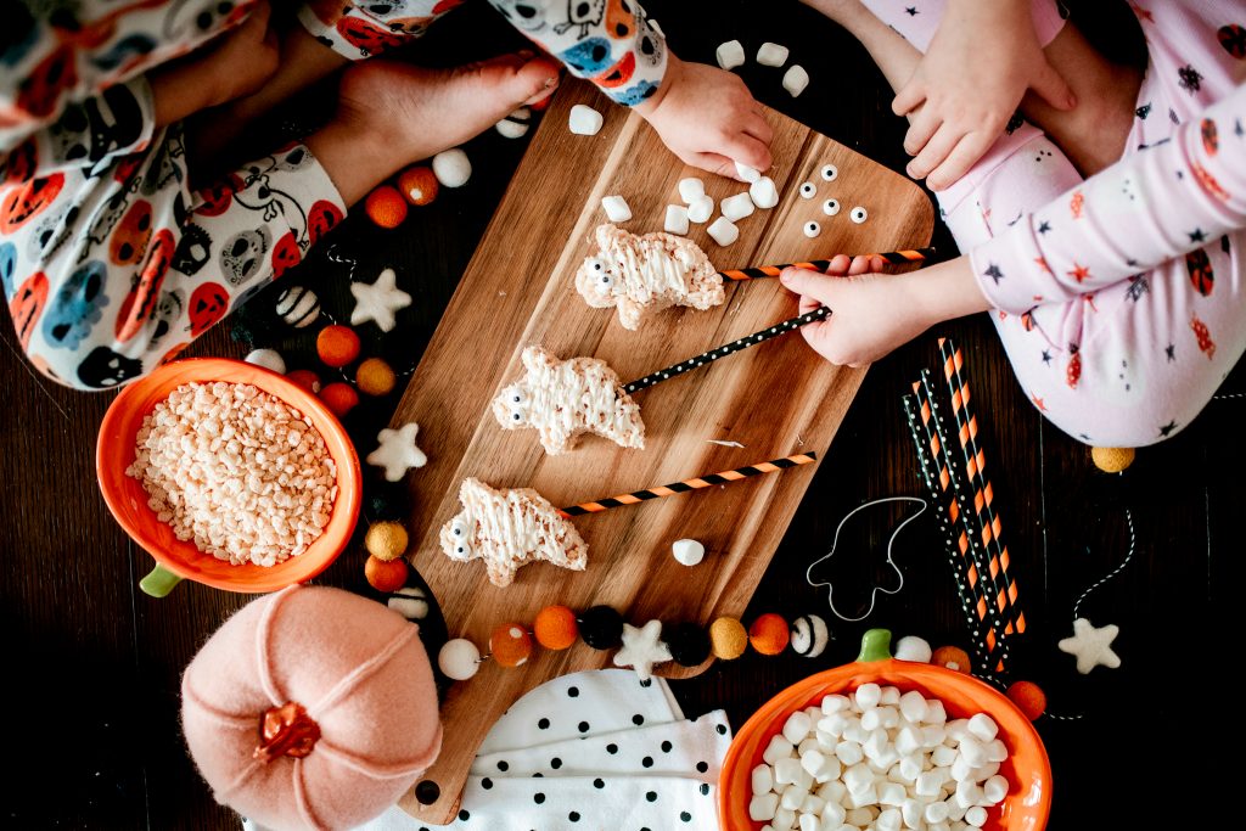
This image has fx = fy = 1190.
The camera sees the black striped paper straw at (966, 525) at a depth of 0.775 metres.
The actual distance between the spot at pixel (570, 346) and the orange striped paper straw at (690, 483) is close to 0.115 metres.
From the lens, the bowl of rice krispies cereal at (228, 477) is about 0.701 metres away.
The distance from the black striped paper straw at (966, 525) to the orange bowl at (163, 534) is 0.506 metres.
In camera coordinates, the orange striped paper straw at (690, 483) has a depth of 0.737 metres.
The range from the camera to the orange bowl at (163, 534) is 0.722 metres.
The range from the camera to the paper straw at (981, 487) is 0.772 metres.
From where the picture was taken, the spot at pixel (1204, 52) is about 0.707 metres away.
